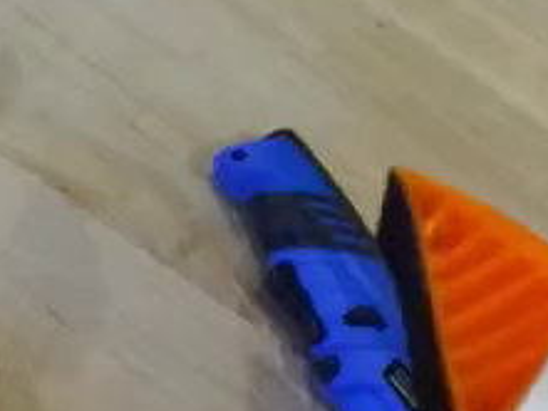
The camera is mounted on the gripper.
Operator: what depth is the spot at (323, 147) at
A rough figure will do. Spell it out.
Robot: Forty-four centimetres.
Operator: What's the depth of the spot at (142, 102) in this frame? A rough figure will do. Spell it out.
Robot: Forty-one centimetres.
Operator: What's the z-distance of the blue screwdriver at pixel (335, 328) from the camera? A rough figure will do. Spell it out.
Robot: Thirty-seven centimetres.
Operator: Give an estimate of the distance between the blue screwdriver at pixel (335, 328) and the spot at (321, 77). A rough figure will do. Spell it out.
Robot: Fourteen centimetres.
